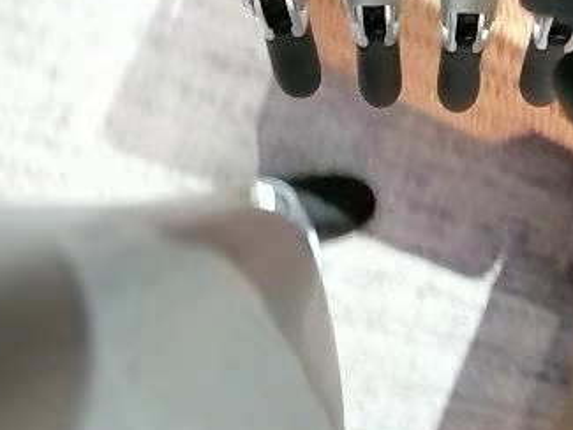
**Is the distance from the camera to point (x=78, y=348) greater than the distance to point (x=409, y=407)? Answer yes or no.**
no

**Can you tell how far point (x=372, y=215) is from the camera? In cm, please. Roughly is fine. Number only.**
54

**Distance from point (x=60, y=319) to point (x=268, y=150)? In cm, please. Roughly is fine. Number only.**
43

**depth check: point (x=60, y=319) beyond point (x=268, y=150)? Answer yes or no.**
no

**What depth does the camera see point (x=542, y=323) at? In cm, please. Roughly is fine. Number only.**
55

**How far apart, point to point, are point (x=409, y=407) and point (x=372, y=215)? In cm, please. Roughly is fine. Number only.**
20

